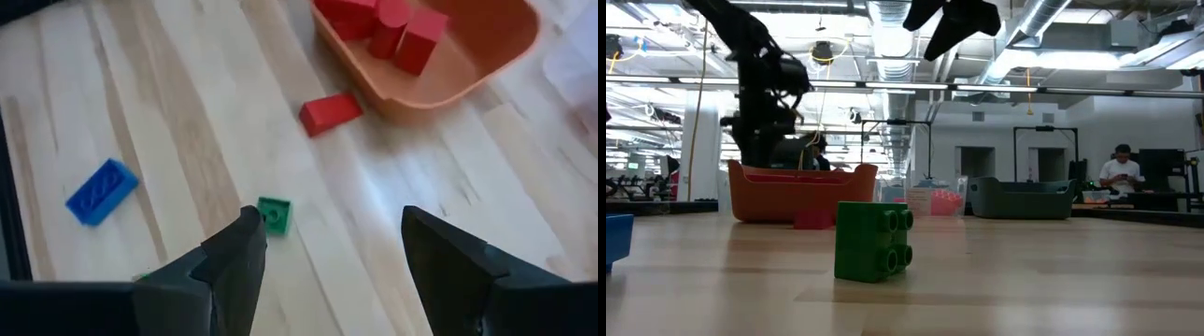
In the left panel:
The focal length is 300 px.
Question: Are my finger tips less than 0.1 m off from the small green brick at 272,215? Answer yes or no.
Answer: no

